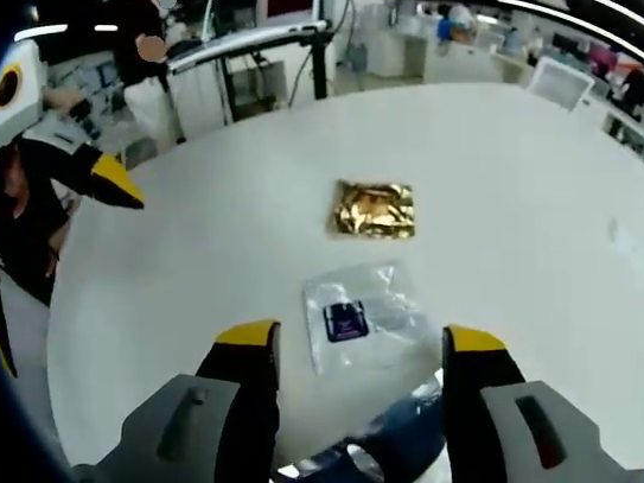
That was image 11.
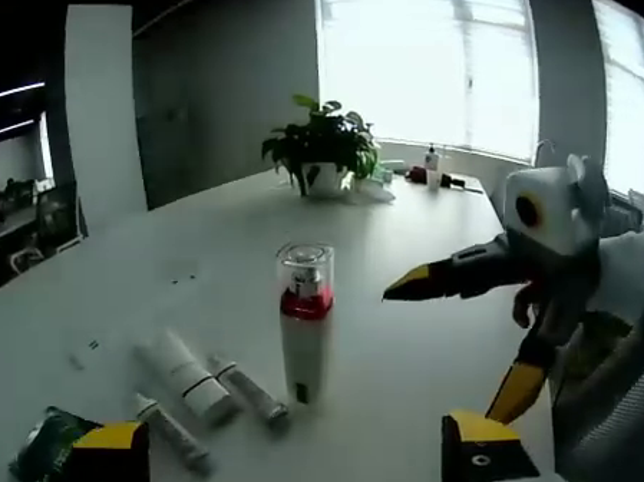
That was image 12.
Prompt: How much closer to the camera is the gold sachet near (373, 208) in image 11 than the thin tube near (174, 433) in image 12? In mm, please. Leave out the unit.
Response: 38

